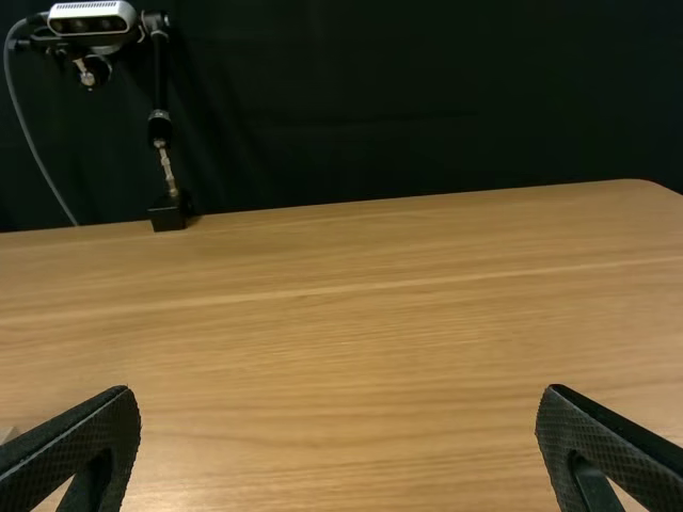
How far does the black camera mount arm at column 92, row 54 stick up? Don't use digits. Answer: twenty-seven centimetres
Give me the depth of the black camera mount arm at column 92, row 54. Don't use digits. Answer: forty-seven centimetres
